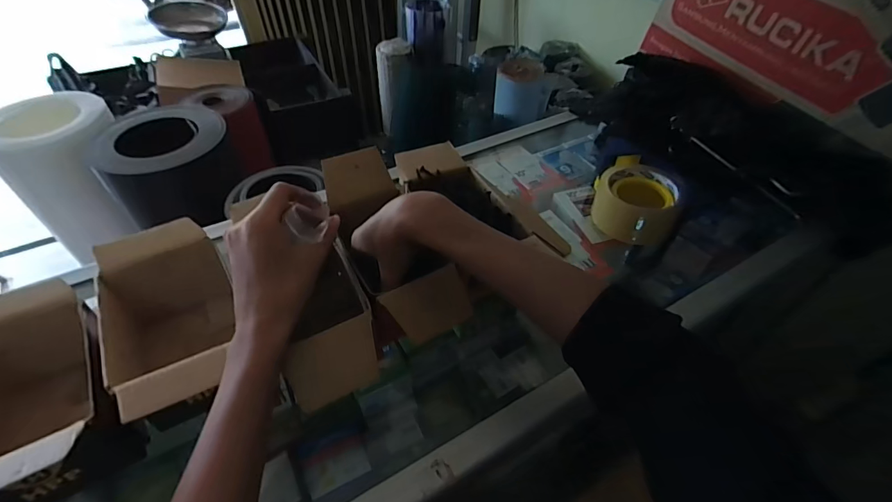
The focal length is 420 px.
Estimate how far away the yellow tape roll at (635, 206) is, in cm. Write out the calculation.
Edges: (590, 207), (681, 206)
Physical size ≈ 11.5 cm
Size in pixels = sqrt((681 - 590)^2 + (207 - 206)^2) = 91 px
Distance from the camera = focal length * physical size / size in pixels = 420 * 11.5 / 91 = 53.1 cm
